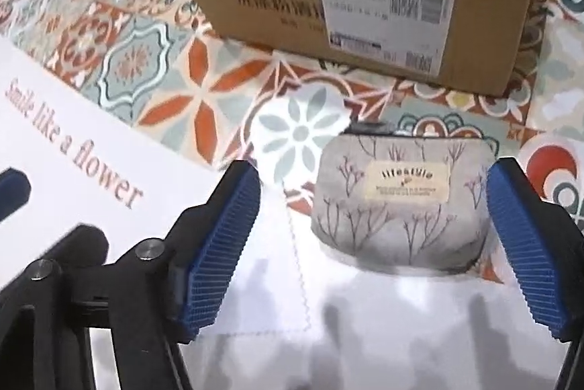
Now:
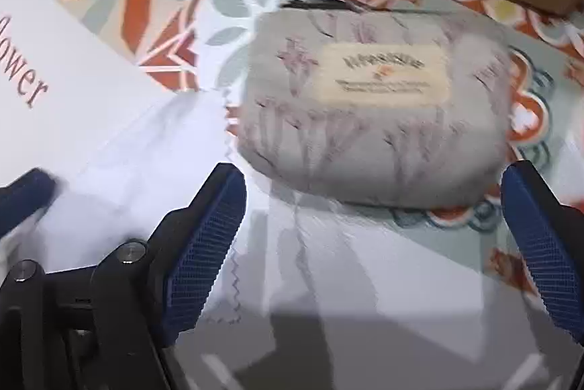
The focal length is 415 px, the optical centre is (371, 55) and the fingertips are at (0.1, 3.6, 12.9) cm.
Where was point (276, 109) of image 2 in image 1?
[336, 205]
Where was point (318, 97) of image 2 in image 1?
[363, 197]
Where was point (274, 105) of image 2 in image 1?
[335, 202]
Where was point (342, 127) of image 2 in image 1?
[377, 217]
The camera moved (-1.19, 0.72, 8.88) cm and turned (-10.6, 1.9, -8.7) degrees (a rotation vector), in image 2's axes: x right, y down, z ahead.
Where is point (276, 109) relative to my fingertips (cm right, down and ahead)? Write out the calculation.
In image 1: (336, 205)
Lens distortion: too large to triangulate
Depth by eye ≈ 13.2 cm
Right of the camera = (x - centre x) × depth / focal length = (276 - 371) × 13.2 / 415 = -3.0 cm
Down from the camera = (y - centre y) × depth / focal length = (109 - 55) × 13.2 / 415 = 1.7 cm
Offset = (right, down, depth) - fingertips = (-3.0, 1.7, 13.2) - (0.1, 3.6, 12.9) = (-3.1, -1.9, 0.3) cm
If I closed now, would that point be between the fingertips? maybe
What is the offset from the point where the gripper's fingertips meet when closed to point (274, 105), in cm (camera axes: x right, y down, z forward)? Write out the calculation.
In image 1: (335, 202)
Lens distortion: too large to triangulate
Depth by eye ≈ 13.3 cm
Right of the camera = (x - centre x) × depth / focal length = (274 - 371) × 13.3 / 415 = -3.1 cm
Down from the camera = (y - centre y) × depth / focal length = (105 - 55) × 13.3 / 415 = 1.6 cm
Offset = (right, down, depth) - fingertips = (-3.1, 1.6, 13.3) - (0.1, 3.6, 12.9) = (-3.2, -2.0, 0.4) cm
If I closed now, would that point be between the fingertips? no
